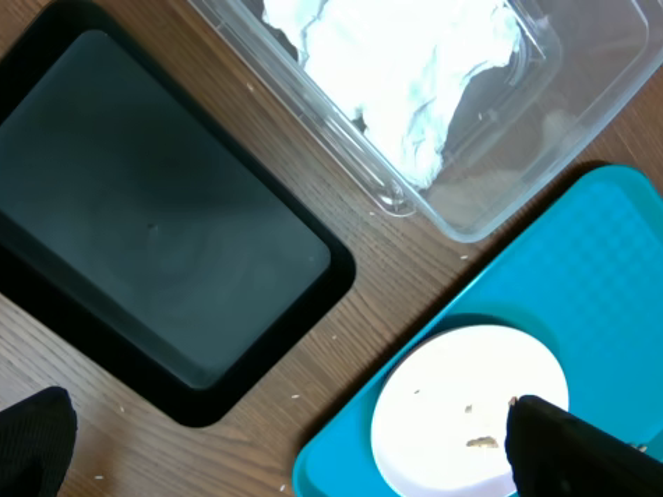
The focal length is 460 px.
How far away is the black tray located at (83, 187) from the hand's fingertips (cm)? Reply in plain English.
The straight-line distance between the gripper tips and the black tray located at (83, 187) is 29.6 centimeters.
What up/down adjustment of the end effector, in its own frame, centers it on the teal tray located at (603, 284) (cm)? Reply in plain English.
In the gripper's frame, the vertical correction needed to align with the teal tray located at (603, 284) is 13.6 centimeters down.
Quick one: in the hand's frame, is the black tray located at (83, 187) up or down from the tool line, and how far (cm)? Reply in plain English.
The gripper's vertical error to the black tray located at (83, 187), expressed in its own frame, is 3.1 centimeters down.
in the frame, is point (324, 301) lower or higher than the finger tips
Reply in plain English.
Point (324, 301) is higher in the frame.
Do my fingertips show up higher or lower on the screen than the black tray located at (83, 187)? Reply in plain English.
In the picture, the fingertips appear lower than the black tray located at (83, 187).
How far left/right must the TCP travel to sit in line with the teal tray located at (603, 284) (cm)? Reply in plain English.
Centering the tool tip on the teal tray located at (603, 284) calls for a sideways translation of 28.5 centimeters right.
